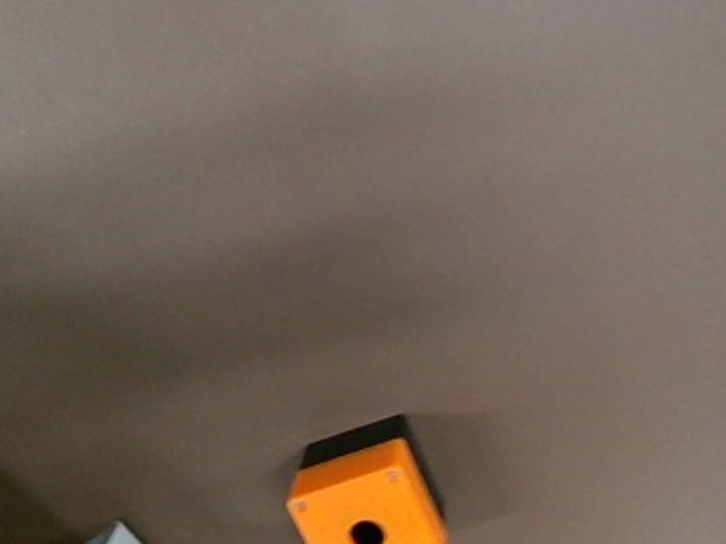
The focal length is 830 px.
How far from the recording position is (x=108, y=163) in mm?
501

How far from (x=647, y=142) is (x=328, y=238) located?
0.196 m

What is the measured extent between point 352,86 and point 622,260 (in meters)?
0.190

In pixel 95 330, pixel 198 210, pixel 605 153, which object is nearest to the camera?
pixel 605 153

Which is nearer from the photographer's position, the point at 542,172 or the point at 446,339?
the point at 542,172

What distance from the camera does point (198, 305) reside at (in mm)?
526

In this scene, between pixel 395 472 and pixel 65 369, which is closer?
pixel 395 472

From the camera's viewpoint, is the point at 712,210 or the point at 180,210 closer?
the point at 712,210

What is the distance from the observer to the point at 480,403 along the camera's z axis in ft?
1.739

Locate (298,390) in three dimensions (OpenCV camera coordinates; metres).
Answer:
(-0.040, 0.076, 0.539)

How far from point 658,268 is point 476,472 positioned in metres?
0.180

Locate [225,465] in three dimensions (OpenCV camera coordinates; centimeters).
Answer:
(-9.0, 12.8, 56.3)

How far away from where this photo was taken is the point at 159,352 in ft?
1.771

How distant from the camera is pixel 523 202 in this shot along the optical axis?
0.483 metres

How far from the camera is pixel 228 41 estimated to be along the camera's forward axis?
0.470m

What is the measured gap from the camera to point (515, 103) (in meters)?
0.465

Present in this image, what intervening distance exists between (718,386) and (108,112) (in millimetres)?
407

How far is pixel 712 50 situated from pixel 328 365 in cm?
29.6

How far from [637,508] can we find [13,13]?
0.489 m

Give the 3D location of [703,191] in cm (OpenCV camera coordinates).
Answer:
(20.0, -4.7, 46.9)

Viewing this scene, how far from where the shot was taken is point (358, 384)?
0.534m

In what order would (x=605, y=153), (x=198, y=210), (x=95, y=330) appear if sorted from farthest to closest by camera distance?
(x=95, y=330), (x=198, y=210), (x=605, y=153)

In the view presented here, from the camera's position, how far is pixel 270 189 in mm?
496
